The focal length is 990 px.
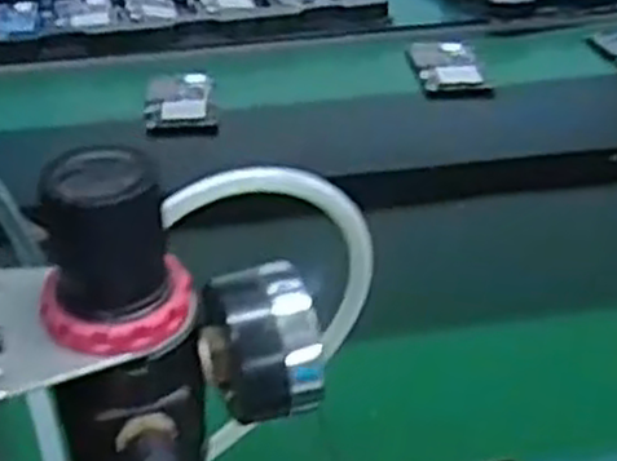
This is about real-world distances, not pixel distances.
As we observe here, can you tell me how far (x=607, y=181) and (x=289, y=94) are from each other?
304mm

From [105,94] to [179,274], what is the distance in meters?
0.725

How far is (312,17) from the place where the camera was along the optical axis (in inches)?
43.00

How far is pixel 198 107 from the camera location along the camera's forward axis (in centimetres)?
92.9

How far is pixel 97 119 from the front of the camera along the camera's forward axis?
88.8 cm

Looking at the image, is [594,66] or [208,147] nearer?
[208,147]

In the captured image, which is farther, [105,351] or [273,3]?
[273,3]

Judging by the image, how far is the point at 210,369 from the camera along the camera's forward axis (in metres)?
0.256

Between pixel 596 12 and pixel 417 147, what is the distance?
301mm

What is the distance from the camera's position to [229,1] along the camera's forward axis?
3.671 feet

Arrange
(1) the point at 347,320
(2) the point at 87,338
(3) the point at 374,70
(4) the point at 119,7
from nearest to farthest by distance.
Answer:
1. (2) the point at 87,338
2. (1) the point at 347,320
3. (3) the point at 374,70
4. (4) the point at 119,7

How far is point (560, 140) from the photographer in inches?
39.59

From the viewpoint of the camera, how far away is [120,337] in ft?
0.728

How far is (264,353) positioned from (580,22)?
0.946 m

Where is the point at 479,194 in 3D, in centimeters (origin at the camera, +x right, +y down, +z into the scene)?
(13.6, -2.8, 81.9)

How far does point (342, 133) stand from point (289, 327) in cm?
71.3

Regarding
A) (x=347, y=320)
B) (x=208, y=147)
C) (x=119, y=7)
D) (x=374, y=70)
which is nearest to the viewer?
(x=347, y=320)

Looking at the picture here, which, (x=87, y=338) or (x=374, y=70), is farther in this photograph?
(x=374, y=70)

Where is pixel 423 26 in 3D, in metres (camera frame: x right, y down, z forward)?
(0.120, -0.215, 1.086)

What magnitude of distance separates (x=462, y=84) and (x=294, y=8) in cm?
23.2

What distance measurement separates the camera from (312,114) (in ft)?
3.118

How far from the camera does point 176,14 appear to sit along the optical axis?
109.4 cm

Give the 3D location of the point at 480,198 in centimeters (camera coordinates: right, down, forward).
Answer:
(13.8, -2.5, 82.1)
